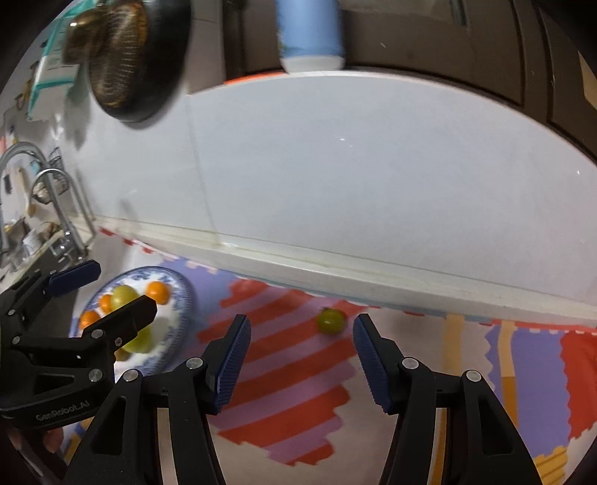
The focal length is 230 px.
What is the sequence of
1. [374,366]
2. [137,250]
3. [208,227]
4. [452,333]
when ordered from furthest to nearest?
1. [137,250]
2. [208,227]
3. [452,333]
4. [374,366]

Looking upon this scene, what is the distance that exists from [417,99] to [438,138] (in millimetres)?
36

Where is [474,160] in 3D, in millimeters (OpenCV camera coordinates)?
(144, -80, 138)

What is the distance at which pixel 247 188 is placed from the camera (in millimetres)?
237

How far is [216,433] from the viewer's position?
0.153 meters

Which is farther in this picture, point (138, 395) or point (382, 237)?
point (382, 237)

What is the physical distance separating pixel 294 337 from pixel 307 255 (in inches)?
3.69

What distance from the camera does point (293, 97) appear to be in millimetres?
161

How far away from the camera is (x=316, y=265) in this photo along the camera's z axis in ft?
0.865

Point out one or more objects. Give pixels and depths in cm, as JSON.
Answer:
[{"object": "plate", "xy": [183, 309], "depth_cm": 25.6}]

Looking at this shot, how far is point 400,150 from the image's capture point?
0.162 m

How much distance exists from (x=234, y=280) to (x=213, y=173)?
141 millimetres

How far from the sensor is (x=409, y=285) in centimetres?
23.0

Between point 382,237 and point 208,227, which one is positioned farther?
point 208,227

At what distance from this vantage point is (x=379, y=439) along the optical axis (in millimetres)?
145

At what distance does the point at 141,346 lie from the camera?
0.199 m

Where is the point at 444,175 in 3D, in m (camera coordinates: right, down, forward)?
(0.121, -0.069, 0.159)

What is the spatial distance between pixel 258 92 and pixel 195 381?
0.215 meters
